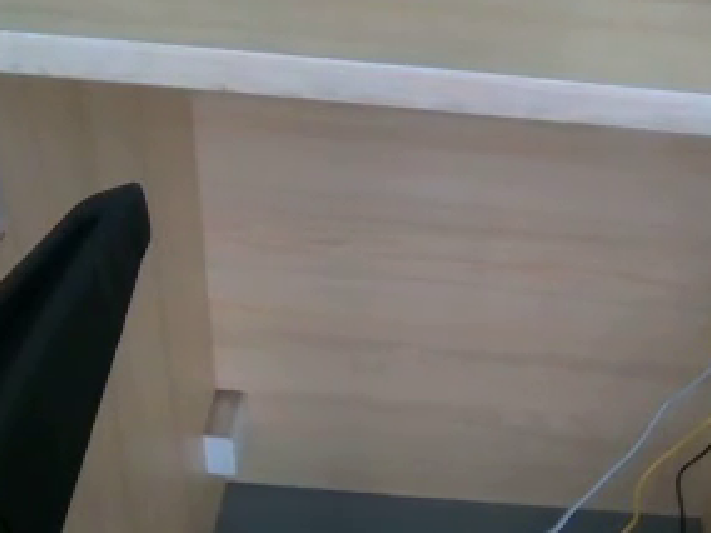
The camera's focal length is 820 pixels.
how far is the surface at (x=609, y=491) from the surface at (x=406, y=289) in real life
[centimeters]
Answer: It's about 48.5cm.
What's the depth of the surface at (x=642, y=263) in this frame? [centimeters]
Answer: About 97.5cm from the camera.
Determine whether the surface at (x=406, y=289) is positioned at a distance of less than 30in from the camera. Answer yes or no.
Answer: No.
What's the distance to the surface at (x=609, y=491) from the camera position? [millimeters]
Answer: About 1226mm from the camera.
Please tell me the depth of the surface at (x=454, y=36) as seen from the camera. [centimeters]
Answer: Somewhere near 35.5cm.
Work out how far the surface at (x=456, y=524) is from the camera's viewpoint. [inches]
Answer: Approximately 48.9in.
